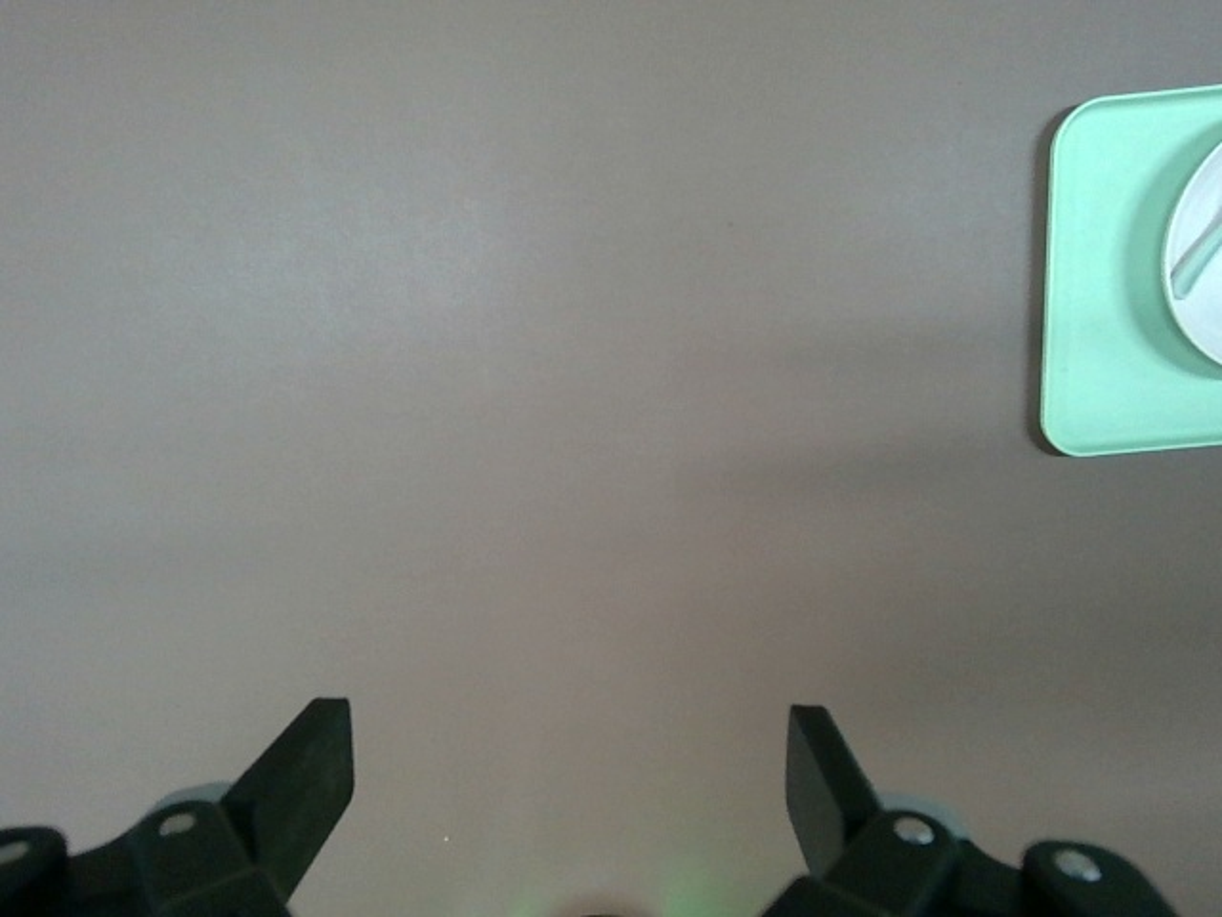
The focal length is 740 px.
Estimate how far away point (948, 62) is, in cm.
53.4
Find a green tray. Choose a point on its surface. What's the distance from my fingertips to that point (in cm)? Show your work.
Where the fingertips would meet: pixel (570, 746), depth ≈ 16.4 cm
Green tray: pixel (1131, 386), depth ≈ 57.8 cm
Ahead = object depth - fingertip depth = 57.8 - 16.4 = 41.4 cm
Right of the fingertips ≈ 41.6 cm
Down from the fingertips ≈ -12.5 cm
Straight-line distance = √(ahead² + right² + down²) = √(41.4² + 41.6² + (-12.5)²) = 60.0 cm
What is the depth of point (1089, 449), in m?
0.58
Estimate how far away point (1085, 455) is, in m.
0.58
